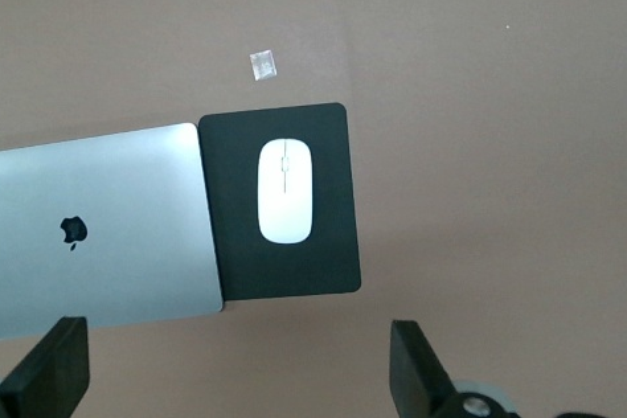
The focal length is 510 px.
**Question:** Is the mouse more than 0.08 m wide from edge to edge?
**Answer:** nope

**Question:** In the displayed image, does the mouse lie down or up relative to the small pale scrap?
**Answer:** down

